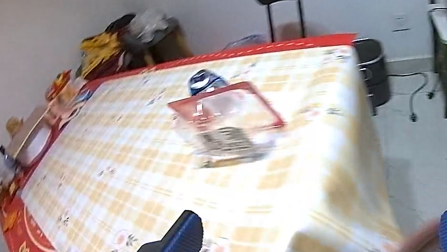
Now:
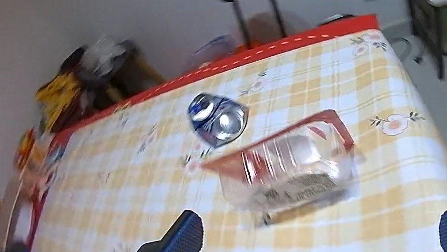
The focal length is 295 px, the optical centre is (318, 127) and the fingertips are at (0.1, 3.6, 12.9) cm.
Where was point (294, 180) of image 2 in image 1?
[222, 130]
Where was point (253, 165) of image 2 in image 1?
[201, 114]
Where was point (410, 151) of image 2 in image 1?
[314, 132]
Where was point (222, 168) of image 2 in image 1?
[179, 109]
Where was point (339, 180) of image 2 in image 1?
[260, 143]
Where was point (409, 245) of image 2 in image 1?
[277, 196]
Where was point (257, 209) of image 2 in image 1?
[205, 154]
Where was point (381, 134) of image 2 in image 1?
[303, 119]
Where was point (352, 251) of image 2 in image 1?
[246, 194]
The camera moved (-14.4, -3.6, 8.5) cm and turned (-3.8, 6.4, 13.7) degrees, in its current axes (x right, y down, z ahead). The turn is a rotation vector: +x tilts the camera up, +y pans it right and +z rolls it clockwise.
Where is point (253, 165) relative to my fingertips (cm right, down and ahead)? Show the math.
Match in image 1: (201, 114)
Lens distortion: too large to triangulate
Estimated depth ≈ 26.8 cm
Right of the camera ≈ -6.0 cm
Down from the camera ≈ 3.6 cm
Offset = (right, down, depth) − fingertips = (-6.0, 3.6, 26.8) − (0.1, 3.6, 12.9) = (-6.1, 0.0, 13.9) cm
Between the fingers? no
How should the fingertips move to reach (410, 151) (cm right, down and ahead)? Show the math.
Match in image 1: (314, 132)
Lens distortion: small
Without the rotation = (314, 132) rotated by (3.8, -6.4, -13.7) degrees = (280, 117)
Disparity in x = 280 − 410 = -130 px
Pixels from centre = 280 − 318 = -38 px
Depth = (focal length × move right − pixels from centre × move ahead) / disparity = (295 × (-14.4) − (-38) × 8.5) / (-130) = (-4248 − (-323)) / (-130) = -3925 / (-130) = 30.2 cm
Right of the camera ≈ 9.7 cm
Down from the camera ≈ 2.5 cm
Offset = (right, down, depth) − fingertips = (9.7, 2.5, 30.2) − (0.1, 3.6, 12.9) = (9.6, -1.1, 17.3) cm
Between the fingers? no
